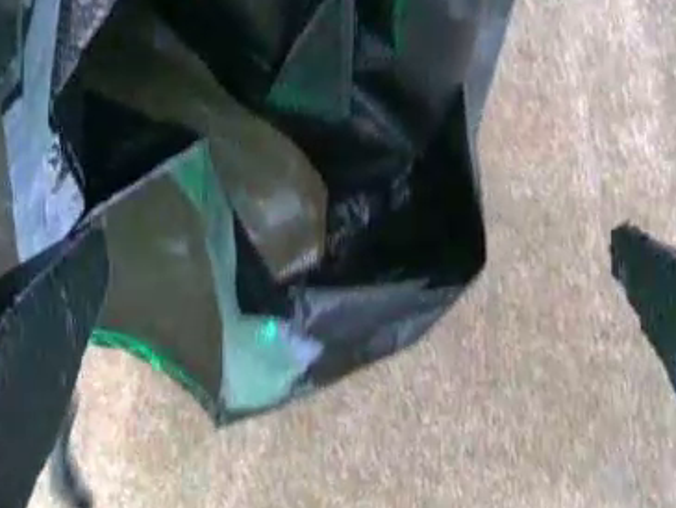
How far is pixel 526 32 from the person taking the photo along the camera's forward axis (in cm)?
50.5

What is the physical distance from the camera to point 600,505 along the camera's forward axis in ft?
1.242

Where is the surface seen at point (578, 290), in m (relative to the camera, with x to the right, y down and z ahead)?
(0.167, 0.019, 0.431)

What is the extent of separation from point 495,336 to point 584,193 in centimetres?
11.1

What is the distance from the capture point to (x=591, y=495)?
0.381 m

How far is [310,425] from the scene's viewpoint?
405mm

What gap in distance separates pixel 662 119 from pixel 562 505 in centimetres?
24.0

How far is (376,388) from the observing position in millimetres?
412

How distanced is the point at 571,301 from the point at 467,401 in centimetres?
9.3

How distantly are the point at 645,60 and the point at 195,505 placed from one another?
42.5 cm

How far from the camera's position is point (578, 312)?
425 mm

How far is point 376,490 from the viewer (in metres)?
0.387

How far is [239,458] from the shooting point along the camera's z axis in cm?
39.9

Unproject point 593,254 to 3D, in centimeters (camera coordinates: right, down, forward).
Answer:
(18.0, 0.0, 43.9)

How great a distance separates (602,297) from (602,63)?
153 mm

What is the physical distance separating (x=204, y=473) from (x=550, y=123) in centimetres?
32.5

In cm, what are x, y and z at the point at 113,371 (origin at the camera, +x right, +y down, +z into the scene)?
(-16.3, 6.4, 42.5)

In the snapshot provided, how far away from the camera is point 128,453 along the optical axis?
1.326 feet
